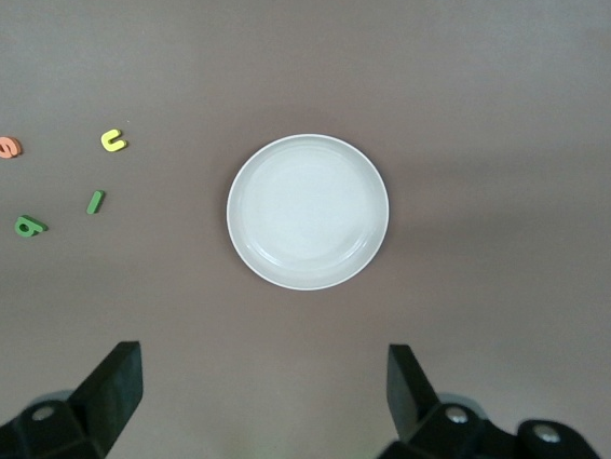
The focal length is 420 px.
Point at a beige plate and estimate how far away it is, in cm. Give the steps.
Pixel: (307, 212)
Edge pixels: (226, 212), (389, 212)
Size in the image = 389 - 226 = 163 px
Physical size ≈ 19.9 cm
Depth = focal length * physical size / size in the image = 420 * 19.9 / 163 = 51.3 cm
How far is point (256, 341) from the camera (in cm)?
57.8
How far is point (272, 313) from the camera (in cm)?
56.8
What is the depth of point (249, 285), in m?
0.56
